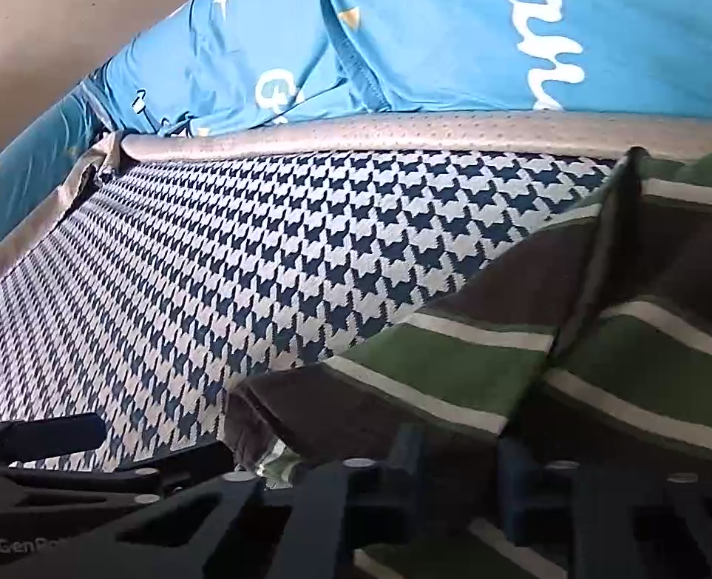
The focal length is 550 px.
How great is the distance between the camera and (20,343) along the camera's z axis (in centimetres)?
55.4

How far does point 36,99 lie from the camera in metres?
1.22

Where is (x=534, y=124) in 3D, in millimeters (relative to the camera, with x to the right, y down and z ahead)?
(95, -92, 282)

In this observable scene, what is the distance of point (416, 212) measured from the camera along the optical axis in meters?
0.29

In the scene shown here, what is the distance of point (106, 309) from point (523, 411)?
41.3cm

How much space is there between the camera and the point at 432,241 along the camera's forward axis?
26.9cm

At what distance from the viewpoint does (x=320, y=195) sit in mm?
372

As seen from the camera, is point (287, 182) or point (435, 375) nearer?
point (435, 375)

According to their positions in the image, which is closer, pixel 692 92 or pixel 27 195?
pixel 692 92

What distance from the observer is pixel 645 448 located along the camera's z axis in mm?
134

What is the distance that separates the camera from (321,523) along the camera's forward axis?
75mm

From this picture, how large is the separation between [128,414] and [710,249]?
1.057 ft

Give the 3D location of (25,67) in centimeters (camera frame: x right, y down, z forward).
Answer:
(-89.1, -57.1, 117.2)

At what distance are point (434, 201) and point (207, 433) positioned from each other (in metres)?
0.17

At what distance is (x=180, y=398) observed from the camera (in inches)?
11.81

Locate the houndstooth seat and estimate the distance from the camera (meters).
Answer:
(302, 255), 0.327 meters

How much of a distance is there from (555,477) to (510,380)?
70mm

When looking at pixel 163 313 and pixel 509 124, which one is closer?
pixel 509 124
